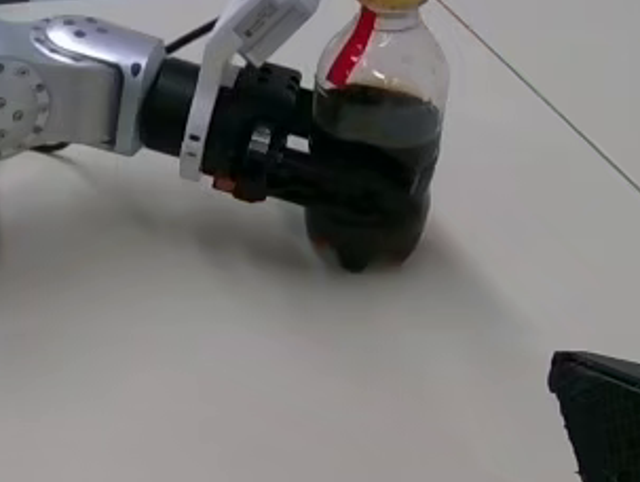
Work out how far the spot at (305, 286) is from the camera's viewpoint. 42.5 centimeters
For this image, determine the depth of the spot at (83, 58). 39.0 centimeters
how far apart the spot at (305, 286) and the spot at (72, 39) 16.7 centimeters
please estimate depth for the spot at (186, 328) 39.4 centimeters
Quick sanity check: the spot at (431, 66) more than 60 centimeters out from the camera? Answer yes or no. no
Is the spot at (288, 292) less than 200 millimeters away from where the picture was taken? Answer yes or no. no
